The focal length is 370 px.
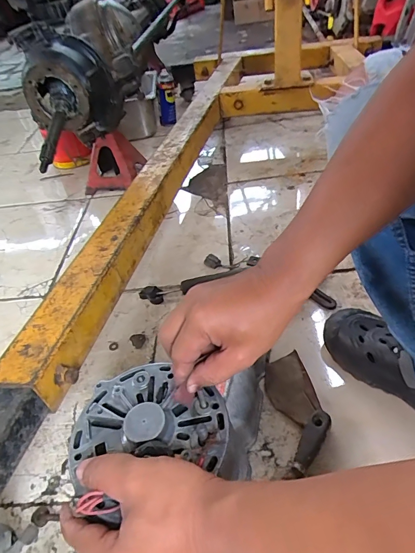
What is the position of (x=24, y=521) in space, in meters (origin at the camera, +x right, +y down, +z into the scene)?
(-0.235, 0.315, 0.474)

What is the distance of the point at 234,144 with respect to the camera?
1.157 meters

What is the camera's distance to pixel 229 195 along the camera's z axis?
38.84 inches

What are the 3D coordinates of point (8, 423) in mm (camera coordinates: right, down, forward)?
(-222, 164, 411)

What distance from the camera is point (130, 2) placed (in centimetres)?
119.3

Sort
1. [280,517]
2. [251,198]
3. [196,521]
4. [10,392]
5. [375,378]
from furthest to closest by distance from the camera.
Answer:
[251,198], [375,378], [10,392], [196,521], [280,517]

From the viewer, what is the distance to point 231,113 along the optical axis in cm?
108.0

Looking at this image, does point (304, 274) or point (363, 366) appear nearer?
point (304, 274)

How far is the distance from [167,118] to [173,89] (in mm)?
93

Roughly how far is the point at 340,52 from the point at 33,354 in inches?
46.11

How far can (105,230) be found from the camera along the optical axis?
64.9 centimetres

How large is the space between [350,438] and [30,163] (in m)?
1.221

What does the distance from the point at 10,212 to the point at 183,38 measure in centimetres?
153.8

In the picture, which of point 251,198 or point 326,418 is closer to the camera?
point 326,418

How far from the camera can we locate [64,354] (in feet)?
1.595

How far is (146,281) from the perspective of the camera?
0.780 meters

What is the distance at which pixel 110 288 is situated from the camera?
0.590 meters

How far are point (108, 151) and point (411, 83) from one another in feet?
2.937

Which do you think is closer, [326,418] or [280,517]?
[280,517]

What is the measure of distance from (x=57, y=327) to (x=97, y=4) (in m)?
0.786

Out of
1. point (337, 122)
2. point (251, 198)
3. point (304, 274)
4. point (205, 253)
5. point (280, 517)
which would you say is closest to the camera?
point (280, 517)

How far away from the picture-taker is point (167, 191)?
2.548ft

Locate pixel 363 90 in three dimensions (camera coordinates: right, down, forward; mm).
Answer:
(150, -178, 352)
